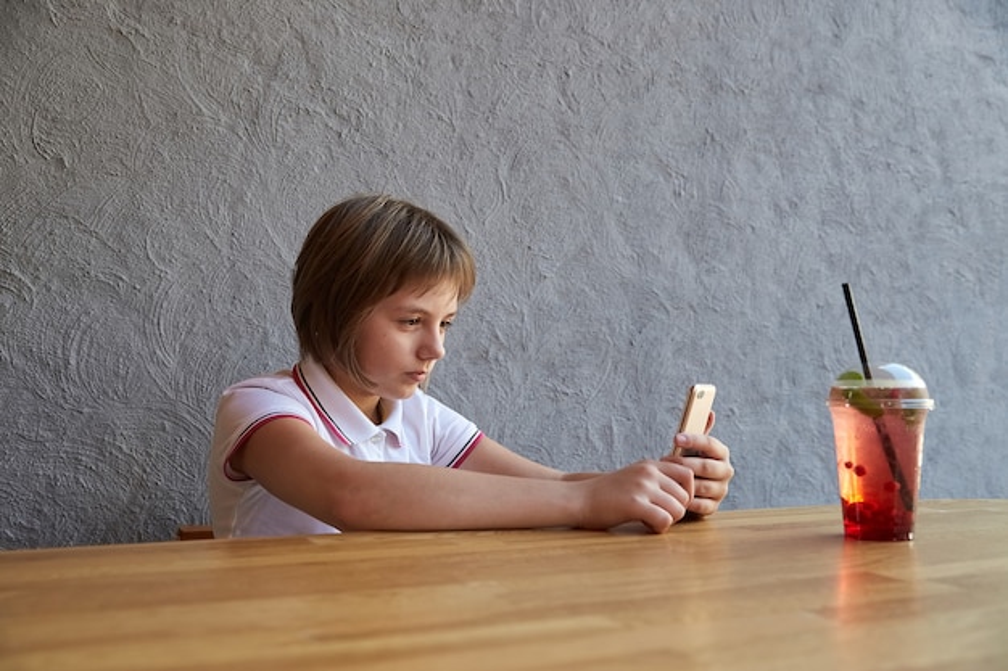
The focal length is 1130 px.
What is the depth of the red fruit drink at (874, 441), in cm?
111.7
